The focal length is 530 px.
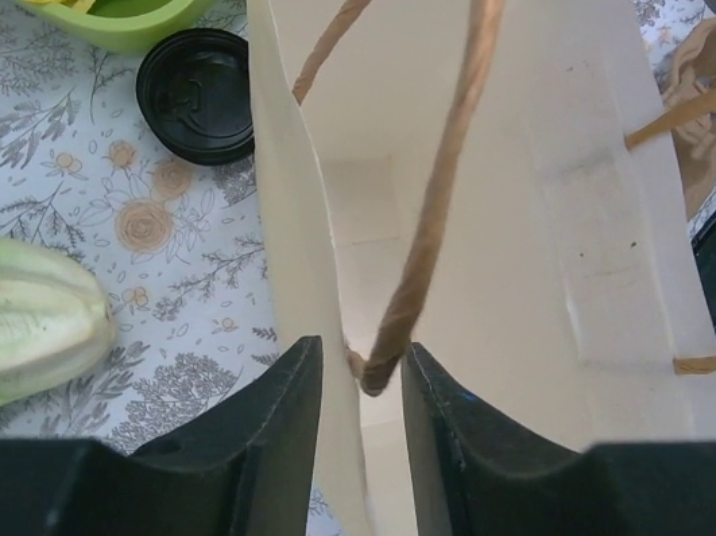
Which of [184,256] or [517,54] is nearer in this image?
[517,54]

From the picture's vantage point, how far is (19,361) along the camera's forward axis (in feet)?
0.957

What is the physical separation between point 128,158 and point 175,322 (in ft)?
0.413

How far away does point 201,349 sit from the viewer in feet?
1.267

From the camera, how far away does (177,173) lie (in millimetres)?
399

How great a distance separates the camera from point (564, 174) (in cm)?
22.6

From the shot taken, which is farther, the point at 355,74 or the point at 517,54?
the point at 355,74

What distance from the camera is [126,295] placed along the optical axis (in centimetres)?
38.0

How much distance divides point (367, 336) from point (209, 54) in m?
0.239

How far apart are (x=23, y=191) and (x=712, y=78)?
0.605 metres

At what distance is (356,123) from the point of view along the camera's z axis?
0.354 m

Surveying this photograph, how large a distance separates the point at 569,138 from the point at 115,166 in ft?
1.038

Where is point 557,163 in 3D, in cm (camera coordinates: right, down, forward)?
(8.6, -4.5, 22.8)

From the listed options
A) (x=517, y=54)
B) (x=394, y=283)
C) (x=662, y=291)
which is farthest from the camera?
(x=394, y=283)

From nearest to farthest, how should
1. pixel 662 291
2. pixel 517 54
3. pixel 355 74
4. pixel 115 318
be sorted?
pixel 662 291 → pixel 517 54 → pixel 355 74 → pixel 115 318

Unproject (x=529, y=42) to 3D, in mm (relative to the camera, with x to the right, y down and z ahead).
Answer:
(72, -95, 224)

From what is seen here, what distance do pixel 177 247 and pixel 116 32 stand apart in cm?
14.4

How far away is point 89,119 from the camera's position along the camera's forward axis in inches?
15.37

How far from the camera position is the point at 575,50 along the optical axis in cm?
20.5

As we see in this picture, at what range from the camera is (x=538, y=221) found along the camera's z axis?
24.7 cm

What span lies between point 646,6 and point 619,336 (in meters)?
0.446

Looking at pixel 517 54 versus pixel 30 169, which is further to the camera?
pixel 30 169

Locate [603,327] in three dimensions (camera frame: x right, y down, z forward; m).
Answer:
(0.104, 0.025, 0.221)
